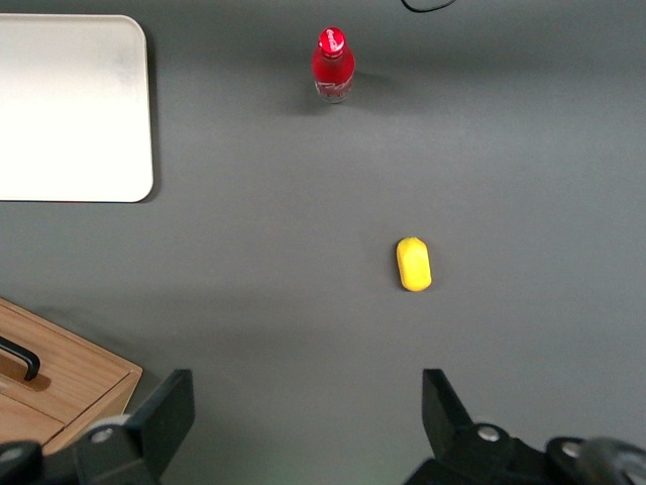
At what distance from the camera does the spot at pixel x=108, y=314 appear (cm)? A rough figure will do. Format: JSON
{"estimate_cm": 63}
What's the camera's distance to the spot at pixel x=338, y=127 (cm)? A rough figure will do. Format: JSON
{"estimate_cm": 58}
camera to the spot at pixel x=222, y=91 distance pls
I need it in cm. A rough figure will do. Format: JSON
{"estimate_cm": 57}
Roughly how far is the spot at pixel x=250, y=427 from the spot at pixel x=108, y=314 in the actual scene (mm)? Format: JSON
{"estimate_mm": 301}
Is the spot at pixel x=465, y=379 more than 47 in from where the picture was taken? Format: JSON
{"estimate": false}
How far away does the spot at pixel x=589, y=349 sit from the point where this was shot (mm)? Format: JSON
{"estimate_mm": 622}
